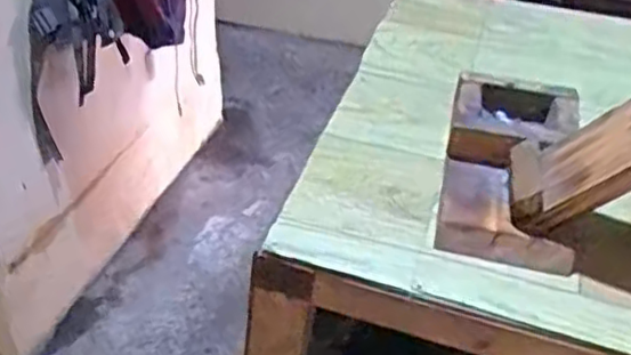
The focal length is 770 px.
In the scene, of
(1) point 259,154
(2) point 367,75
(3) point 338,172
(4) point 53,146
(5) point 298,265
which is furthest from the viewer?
(1) point 259,154

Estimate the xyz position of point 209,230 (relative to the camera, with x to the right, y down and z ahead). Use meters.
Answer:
(-0.289, 0.143, 2.067)

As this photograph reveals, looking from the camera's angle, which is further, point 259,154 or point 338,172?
point 259,154

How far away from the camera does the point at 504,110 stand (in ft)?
2.316

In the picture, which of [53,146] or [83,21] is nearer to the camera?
[83,21]

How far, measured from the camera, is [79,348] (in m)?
1.761

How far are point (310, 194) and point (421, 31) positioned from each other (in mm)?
325

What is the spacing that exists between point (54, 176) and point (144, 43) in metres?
0.356

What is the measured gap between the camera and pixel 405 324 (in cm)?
55.7

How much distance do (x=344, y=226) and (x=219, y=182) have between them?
5.837ft

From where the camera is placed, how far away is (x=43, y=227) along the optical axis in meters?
1.696

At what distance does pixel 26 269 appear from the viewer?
5.242 feet

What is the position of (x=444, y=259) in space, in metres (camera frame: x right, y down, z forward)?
(0.094, 0.061, 0.576)

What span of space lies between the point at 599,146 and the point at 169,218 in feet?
5.694

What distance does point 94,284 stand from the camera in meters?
1.942

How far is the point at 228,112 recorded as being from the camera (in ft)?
8.131

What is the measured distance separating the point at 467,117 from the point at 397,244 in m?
0.140

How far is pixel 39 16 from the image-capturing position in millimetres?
1389

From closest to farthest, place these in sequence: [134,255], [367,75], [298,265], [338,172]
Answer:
[298,265], [338,172], [367,75], [134,255]

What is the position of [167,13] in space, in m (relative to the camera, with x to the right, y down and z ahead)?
(-0.307, -0.339, 1.577)

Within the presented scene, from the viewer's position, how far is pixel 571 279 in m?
0.575

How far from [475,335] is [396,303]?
5.7cm
